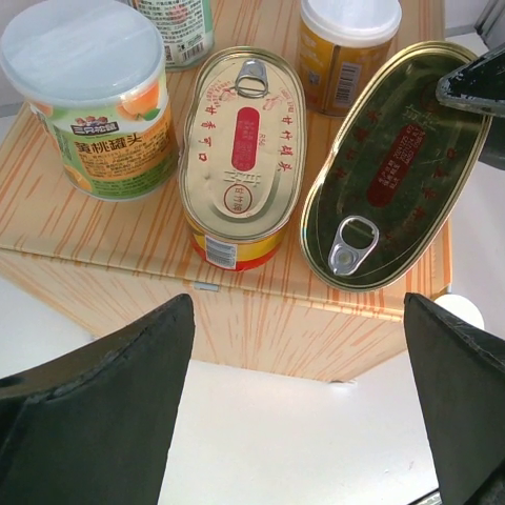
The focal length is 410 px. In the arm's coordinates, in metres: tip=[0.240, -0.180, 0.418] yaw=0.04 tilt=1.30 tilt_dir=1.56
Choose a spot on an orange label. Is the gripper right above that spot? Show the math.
Orange label: pixel (335, 73)
Going straight down, the gripper lands at: (250, 397)
Error right in the image: about 0.036 m
Error up in the image: about 0.184 m
Image right, in the arm's axes = (cos(yaw), sin(yaw)) = (cos(0.04), sin(0.04)) = (0.999, 0.040)
Image up, in the arm's axes = (-sin(yaw), cos(yaw)) = (-0.040, 0.999)
Move = error right * image right + error up * image up = 0.036 * (0.999, 0.040) + 0.184 * (-0.040, 0.999) = (0.029, 0.185) m
Goal = tip + move = (0.240, -0.180) + (0.029, 0.185) = (0.269, 0.005) m
Length of the move = sqrt(0.029^2 + 0.185^2) = 0.187 m
Lined up (within 0.02 m)? 0.187 >= 0.02, so no
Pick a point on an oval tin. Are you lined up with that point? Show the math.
Oval tin: pixel (404, 153)
Going straight down, the gripper lands at: (250, 397)
Error right in the image: about 0.063 m
Error up in the image: about 0.094 m
Image right, in the arm's axes = (cos(yaw), sin(yaw)) = (cos(0.04), sin(0.04)) = (0.999, 0.040)
Image up, in the arm's axes = (-sin(yaw), cos(yaw)) = (-0.040, 0.999)
Move = error right * image right + error up * image up = 0.063 * (0.999, 0.040) + 0.094 * (-0.040, 0.999) = (0.059, 0.096) m
Goal = tip + move = (0.240, -0.180) + (0.059, 0.096) = (0.299, -0.084) m
Length of the move = sqrt(0.059^2 + 0.096^2) = 0.113 m
Lined up (within 0.02 m)? 0.113 >= 0.02, so no
